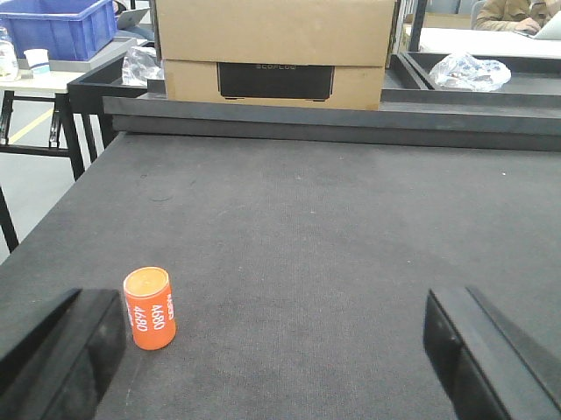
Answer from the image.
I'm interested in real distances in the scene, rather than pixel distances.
The point at (x=231, y=348) lies at a distance from the point at (x=328, y=141) of about 55.7 cm.
From the lens, the point at (x=67, y=406) is about 7.9 cm away.
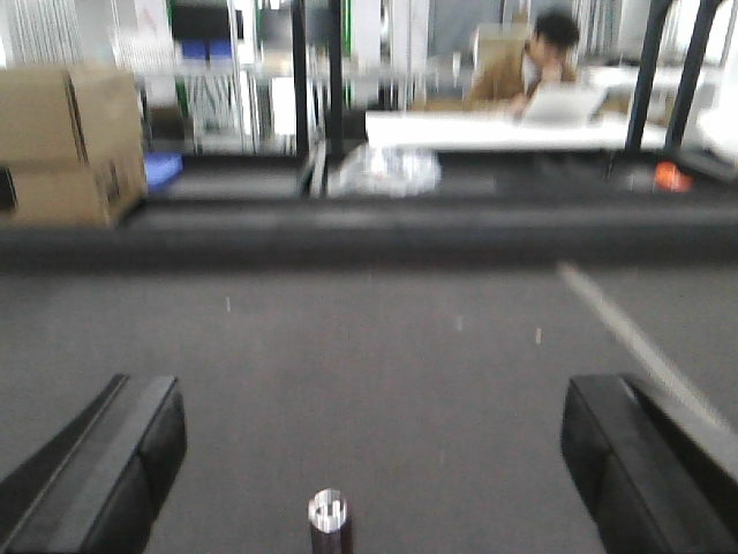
The point at (x=502, y=510) lies at a distance from the point at (x=468, y=495) of about 2.8 cm.
From the lens, the point at (x=516, y=358) is about 62.9 cm away.
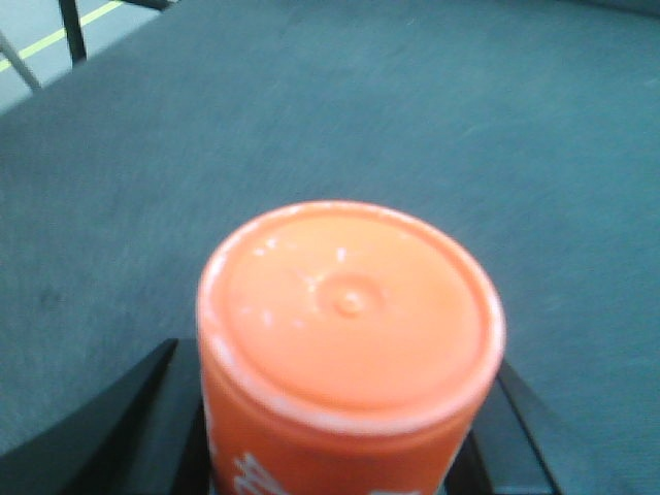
The point at (x=200, y=311) lies at a distance from the point at (x=561, y=108) of about 34.6 cm.
From the lens, the point at (x=200, y=311) is about 7.4 cm away.
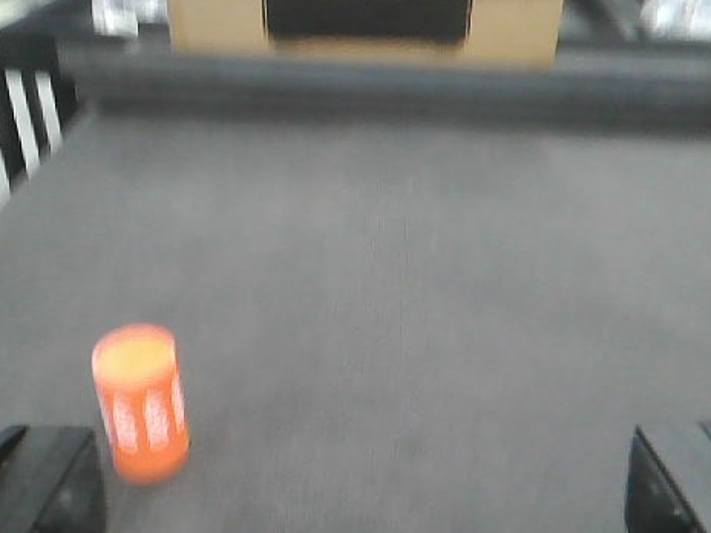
The point at (x=691, y=19) lies at a distance from the point at (x=465, y=495) of about 130.1 cm.
From the lens, the point at (x=19, y=339) is about 56.0 cm away.
